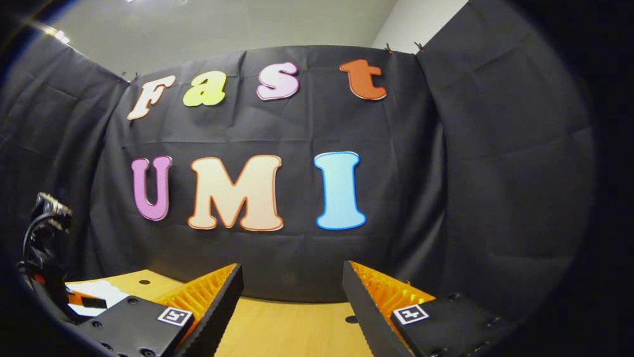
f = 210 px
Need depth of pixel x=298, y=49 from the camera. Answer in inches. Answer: 36.4 inches.
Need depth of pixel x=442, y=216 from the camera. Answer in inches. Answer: 30.4 inches.
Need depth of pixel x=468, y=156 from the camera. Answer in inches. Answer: 26.1 inches.
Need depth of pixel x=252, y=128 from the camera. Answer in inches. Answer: 31.8 inches.
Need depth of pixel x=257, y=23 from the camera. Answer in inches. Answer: 66.9 inches.
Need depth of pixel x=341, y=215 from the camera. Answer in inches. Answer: 29.0 inches.
